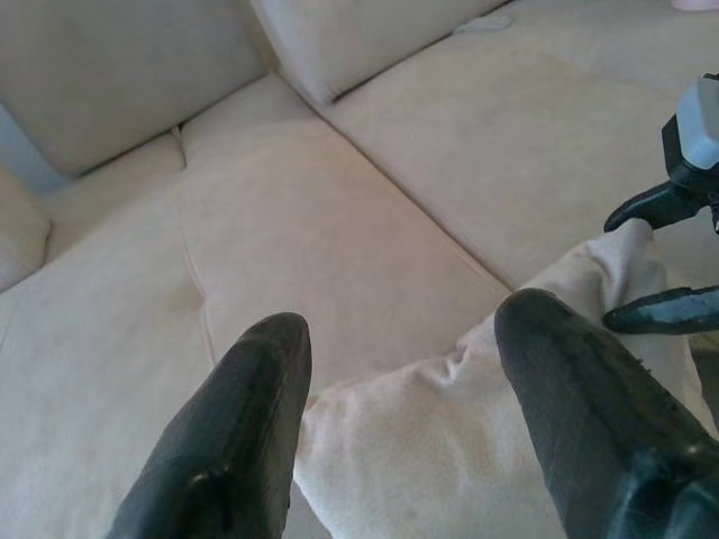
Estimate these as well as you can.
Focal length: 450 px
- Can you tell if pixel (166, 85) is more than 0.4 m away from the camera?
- Yep.
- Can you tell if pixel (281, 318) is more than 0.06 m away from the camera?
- Yep.
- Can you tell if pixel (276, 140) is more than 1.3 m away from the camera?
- Nope.
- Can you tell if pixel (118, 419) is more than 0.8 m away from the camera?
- Nope.
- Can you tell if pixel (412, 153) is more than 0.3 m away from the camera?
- Yep.
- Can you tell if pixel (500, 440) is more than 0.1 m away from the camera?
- Yep.
